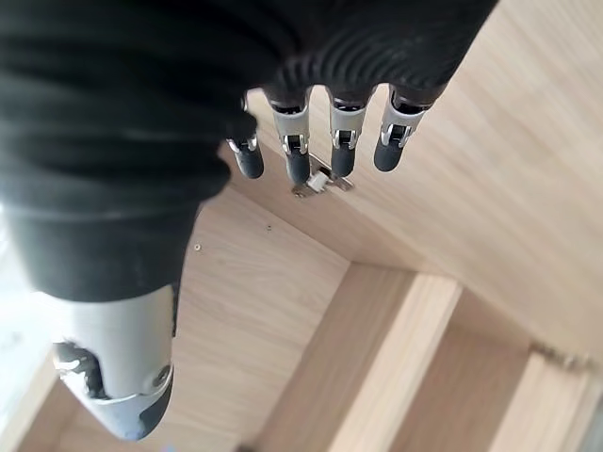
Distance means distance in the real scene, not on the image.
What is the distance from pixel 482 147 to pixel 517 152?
0.022 metres

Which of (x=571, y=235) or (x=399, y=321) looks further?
(x=399, y=321)

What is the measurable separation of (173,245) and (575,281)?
15.64 inches

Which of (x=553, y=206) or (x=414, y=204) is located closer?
(x=553, y=206)

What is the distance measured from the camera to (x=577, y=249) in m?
0.262

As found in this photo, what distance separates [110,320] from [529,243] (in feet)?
1.149

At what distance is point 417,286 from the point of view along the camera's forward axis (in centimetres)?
46.9

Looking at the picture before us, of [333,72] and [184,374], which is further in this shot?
[184,374]

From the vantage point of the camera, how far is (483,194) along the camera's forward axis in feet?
0.855

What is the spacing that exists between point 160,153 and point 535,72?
8.34 inches

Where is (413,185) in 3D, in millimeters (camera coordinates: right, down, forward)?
(125, -55, 294)

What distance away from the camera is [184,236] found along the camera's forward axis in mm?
82

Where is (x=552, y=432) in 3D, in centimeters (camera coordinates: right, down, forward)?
(47.7, 34.4, 51.9)

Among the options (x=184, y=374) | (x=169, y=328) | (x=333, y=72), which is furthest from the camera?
(x=184, y=374)

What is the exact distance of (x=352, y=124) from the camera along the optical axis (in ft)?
0.428

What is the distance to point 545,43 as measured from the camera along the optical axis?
0.497 feet

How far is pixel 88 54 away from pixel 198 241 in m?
0.563

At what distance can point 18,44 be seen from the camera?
43mm

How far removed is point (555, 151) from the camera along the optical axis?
19.8cm

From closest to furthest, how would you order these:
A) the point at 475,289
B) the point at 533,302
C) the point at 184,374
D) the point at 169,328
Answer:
the point at 169,328 → the point at 533,302 → the point at 475,289 → the point at 184,374

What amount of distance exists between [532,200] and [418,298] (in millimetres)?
248

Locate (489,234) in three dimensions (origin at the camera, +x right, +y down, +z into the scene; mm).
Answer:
(207, -7, 302)

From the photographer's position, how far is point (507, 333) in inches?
20.50
